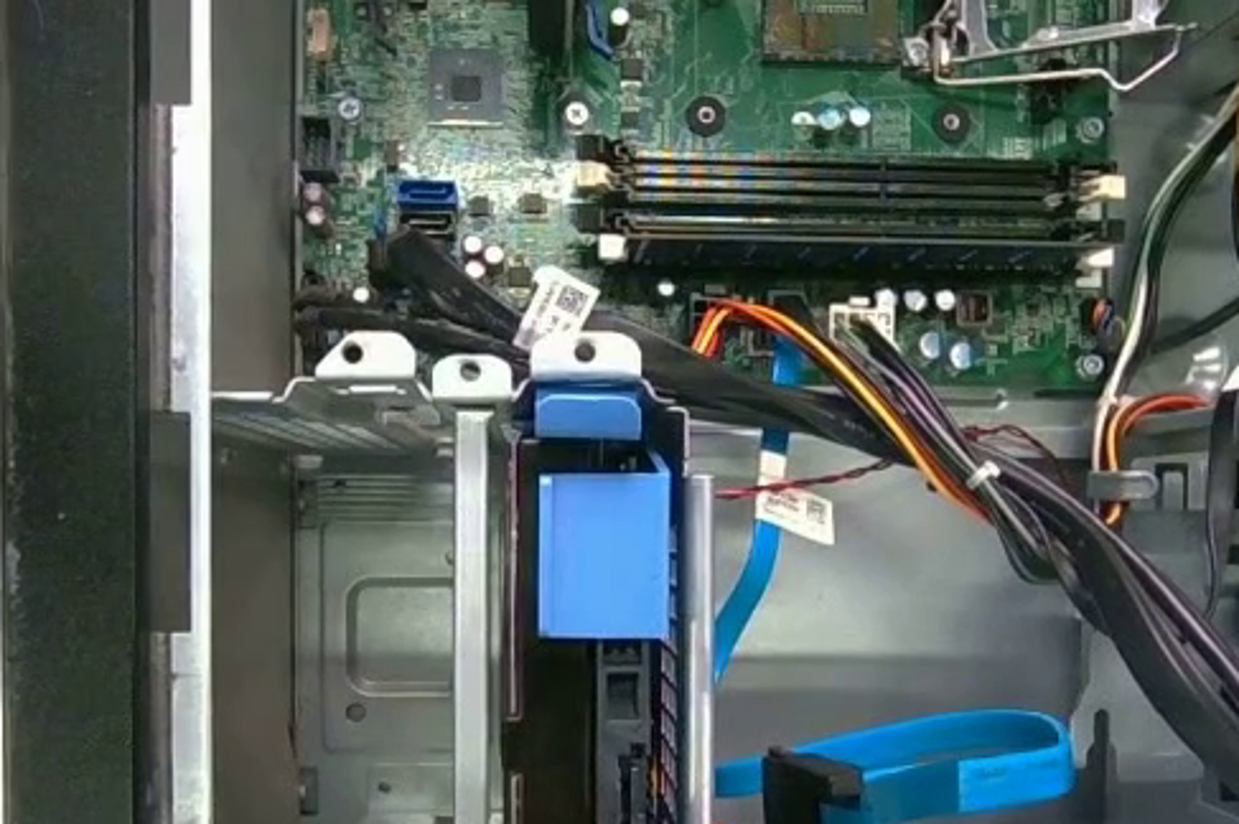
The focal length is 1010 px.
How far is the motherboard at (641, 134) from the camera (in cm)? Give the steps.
Actual size ≈ 24.4 cm
Endpoints: (300, 124), (1109, 150)
Size in the image = sqrt((1109 - 300)^2 + (150 - 124)^2) = 809 px
Depth = focal length * actual size / size in the image = 1010 * 24.4 / 809 = 30.5 cm
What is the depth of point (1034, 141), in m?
0.307
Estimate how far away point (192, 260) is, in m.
0.146
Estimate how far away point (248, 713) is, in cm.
24.4
